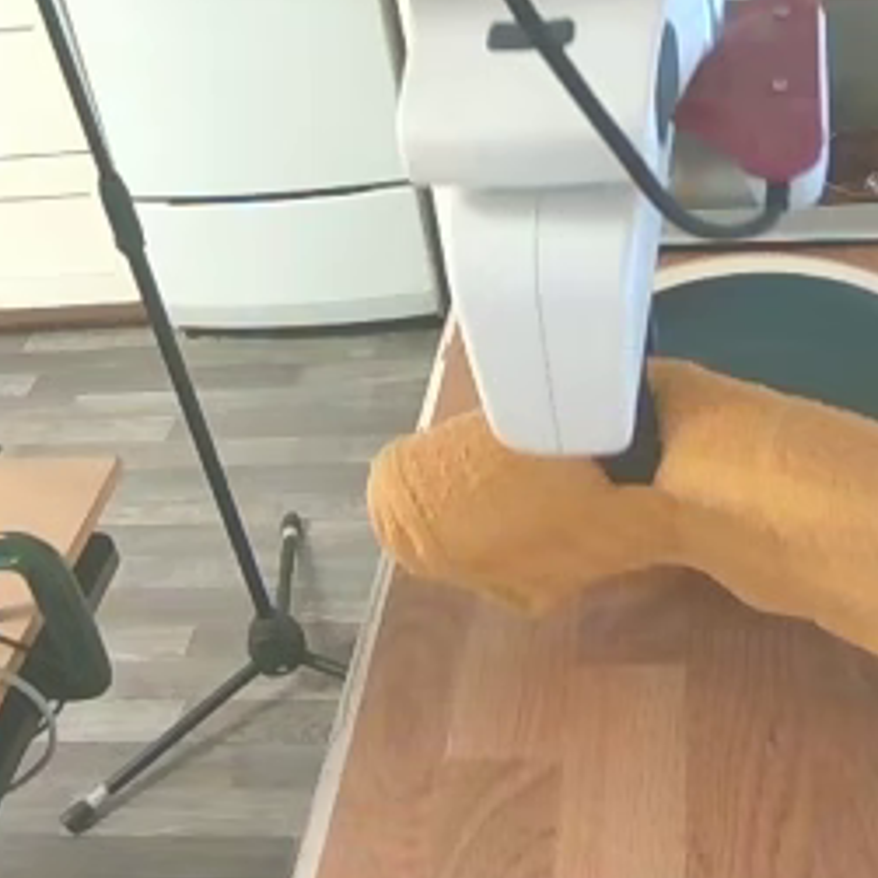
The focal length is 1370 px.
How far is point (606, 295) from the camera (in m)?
0.337
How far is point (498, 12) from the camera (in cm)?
34.9
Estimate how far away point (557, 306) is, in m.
0.341
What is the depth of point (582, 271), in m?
0.336
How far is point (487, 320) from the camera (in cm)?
34.6
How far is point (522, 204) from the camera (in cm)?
33.9
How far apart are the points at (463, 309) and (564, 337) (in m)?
0.027
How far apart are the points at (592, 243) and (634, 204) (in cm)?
1.4
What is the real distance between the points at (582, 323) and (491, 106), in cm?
5.8
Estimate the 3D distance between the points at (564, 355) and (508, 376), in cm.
1.7
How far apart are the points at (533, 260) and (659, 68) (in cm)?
5.6
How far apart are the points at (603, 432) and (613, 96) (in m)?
0.090
